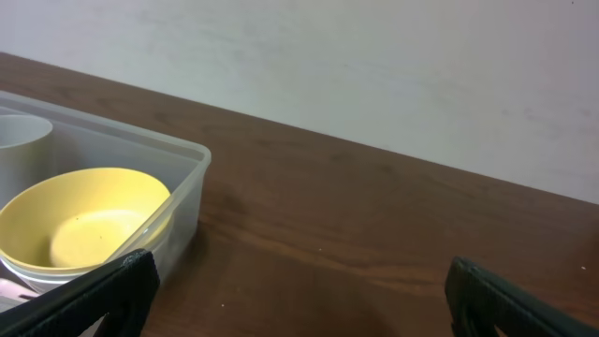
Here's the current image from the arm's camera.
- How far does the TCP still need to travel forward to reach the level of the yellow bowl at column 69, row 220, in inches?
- 5.6 inches
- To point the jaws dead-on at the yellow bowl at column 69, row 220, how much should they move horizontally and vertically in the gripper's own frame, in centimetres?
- left 19.4 centimetres, down 7.6 centimetres
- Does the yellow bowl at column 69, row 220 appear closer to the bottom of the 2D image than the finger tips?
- no
